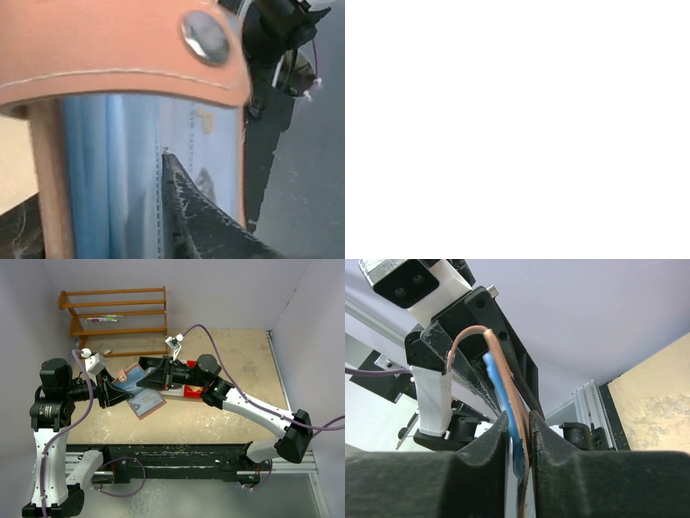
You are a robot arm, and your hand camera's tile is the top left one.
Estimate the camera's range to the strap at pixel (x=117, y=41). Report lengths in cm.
7.2 cm
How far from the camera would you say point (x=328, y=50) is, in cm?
76.9 cm
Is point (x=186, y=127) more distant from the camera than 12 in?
nope
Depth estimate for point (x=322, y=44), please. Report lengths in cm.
77.0 cm
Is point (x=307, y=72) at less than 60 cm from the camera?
nope
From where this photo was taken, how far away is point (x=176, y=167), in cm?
13.2 cm
